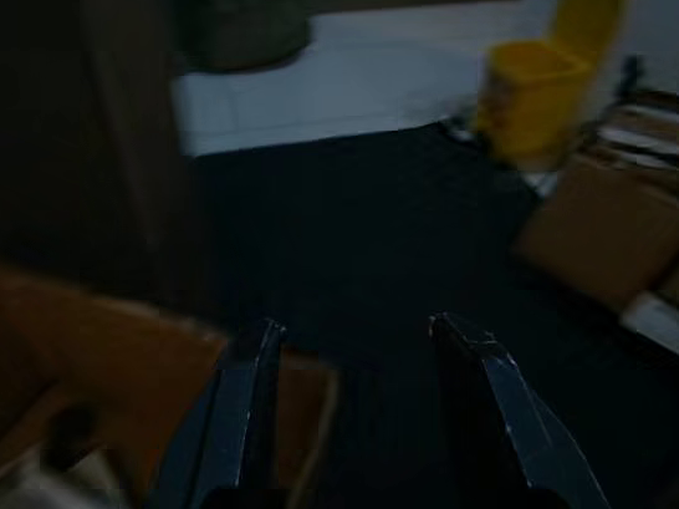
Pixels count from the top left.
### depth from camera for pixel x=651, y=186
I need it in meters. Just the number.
0.945

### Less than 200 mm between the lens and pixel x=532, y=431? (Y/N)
Y.

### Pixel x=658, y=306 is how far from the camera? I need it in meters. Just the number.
0.961

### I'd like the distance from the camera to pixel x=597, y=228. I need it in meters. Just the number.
0.995

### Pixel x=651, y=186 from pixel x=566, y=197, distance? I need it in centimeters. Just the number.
14.0

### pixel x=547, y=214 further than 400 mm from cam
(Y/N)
Y.

